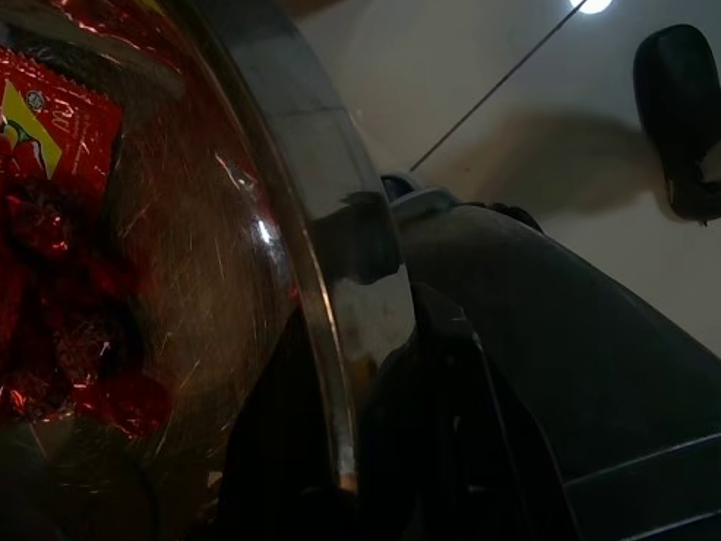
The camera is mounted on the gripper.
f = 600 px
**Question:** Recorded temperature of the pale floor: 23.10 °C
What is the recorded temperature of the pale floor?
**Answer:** The recorded temperature of the pale floor is 23.10 °C.

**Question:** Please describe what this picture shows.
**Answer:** The picture shows a dimly lit, close view of a shiny round container holding red wrapped items, beside dark objects above a pale tiled floor.

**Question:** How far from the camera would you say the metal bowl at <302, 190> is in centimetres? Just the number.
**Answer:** 5.9

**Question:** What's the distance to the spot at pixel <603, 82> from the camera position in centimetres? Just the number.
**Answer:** 60.2

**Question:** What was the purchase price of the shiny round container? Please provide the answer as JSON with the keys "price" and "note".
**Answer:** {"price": null, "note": "The price cannot be determined from the photo."}

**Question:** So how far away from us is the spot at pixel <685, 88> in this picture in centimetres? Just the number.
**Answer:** 56.7

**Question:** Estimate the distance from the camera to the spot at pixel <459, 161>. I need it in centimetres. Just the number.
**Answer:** 62.9

